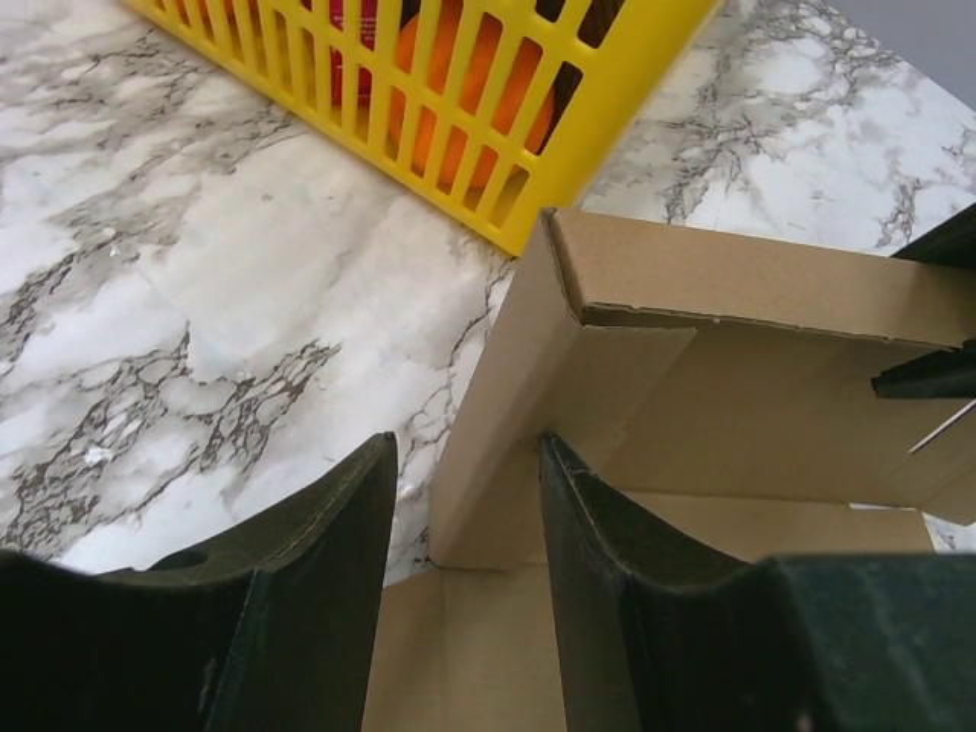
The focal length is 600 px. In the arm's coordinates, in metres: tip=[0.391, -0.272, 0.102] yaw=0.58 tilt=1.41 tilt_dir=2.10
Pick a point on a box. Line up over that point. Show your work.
Box: pixel (703, 362)
Spot straight below the gripper: (425, 523)
Offset right in the picture: about 0.058 m
Offset up in the picture: about 0.022 m
Picture right, in the arm's axes = (cos(yaw), sin(yaw)) = (cos(0.58), sin(0.58)) = (0.836, 0.548)
Picture up, in the arm's axes = (-sin(yaw), cos(yaw)) = (-0.548, 0.836)
Move = offset right * picture right + offset up * picture up = 0.058 * (0.836, 0.548) + 0.022 * (-0.548, 0.836) = (0.036, 0.050) m
Goal = tip + move = (0.391, -0.272) + (0.036, 0.050) = (0.427, -0.222) m
Length of the move = sqrt(0.036^2 + 0.050^2) = 0.062 m
Lined up to begin with (within 0.02 m)? 0.062 >= 0.02, so no
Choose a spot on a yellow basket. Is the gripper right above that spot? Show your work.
Yellow basket: pixel (601, 54)
Spot straight below the gripper: (425, 523)
Offset right in the picture: about 0.030 m
Offset up in the picture: about 0.112 m
Picture right, in the arm's axes = (cos(yaw), sin(yaw)) = (cos(0.58), sin(0.58)) = (0.836, 0.548)
Picture up, in the arm's axes = (-sin(yaw), cos(yaw)) = (-0.548, 0.836)
Move = offset right * picture right + offset up * picture up = 0.030 * (0.836, 0.548) + 0.112 * (-0.548, 0.836) = (-0.036, 0.110) m
Goal = tip + move = (0.391, -0.272) + (-0.036, 0.110) = (0.355, -0.162) m
Length of the move = sqrt((-0.036)^2 + 0.110^2) = 0.116 m
Lined up (within 0.02 m)? 0.116 >= 0.02, so no
